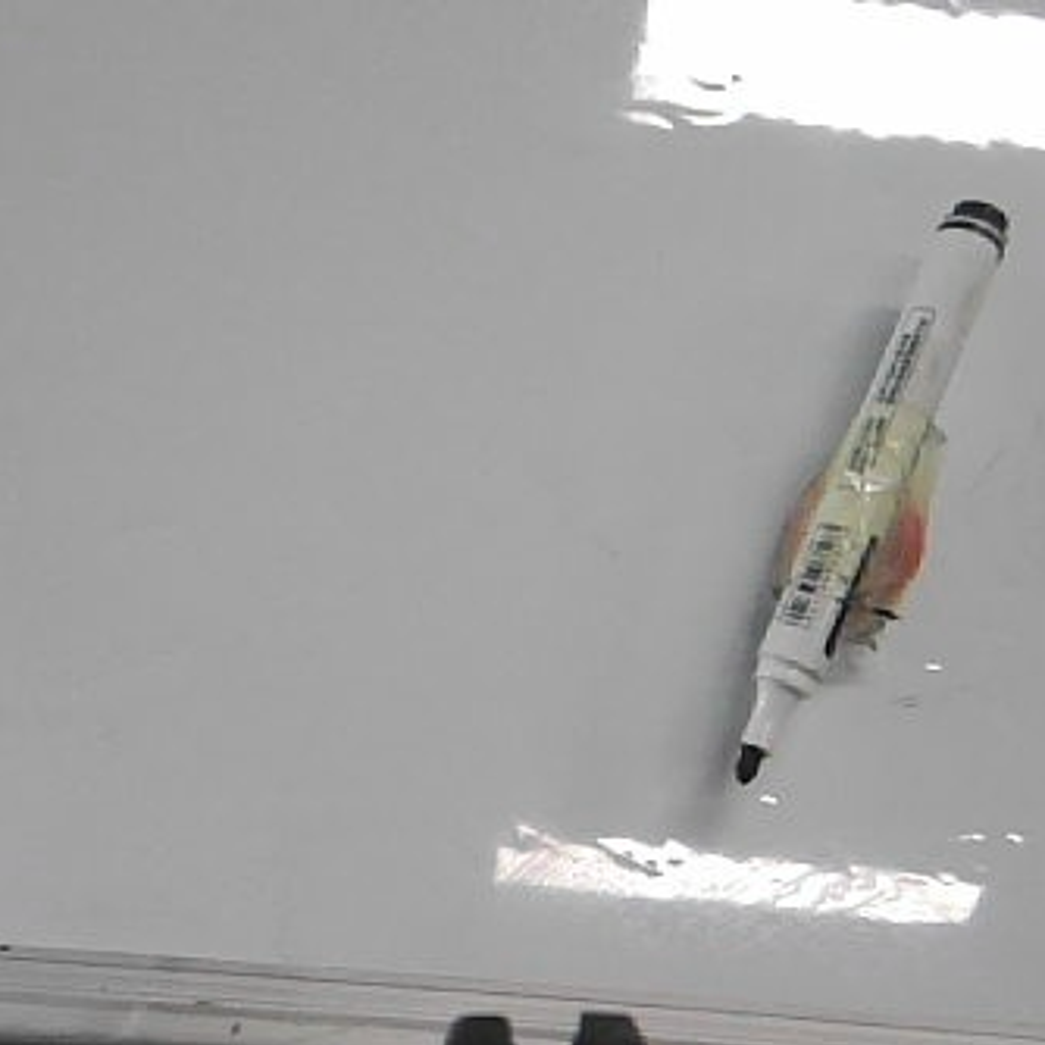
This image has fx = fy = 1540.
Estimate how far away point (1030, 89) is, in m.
0.367
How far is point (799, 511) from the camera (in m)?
0.335
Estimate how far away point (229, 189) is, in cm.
34.1
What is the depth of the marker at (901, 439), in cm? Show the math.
Physical size ≈ 11.5 cm
Opposite edges: (802, 698), (991, 204)
Apparent size = √((991 − 802)² + (698 − 204)²) = 529 px
Distance = focal length × physical size / apparent size = 1540 × 11.5 / 529 = 33.5 cm
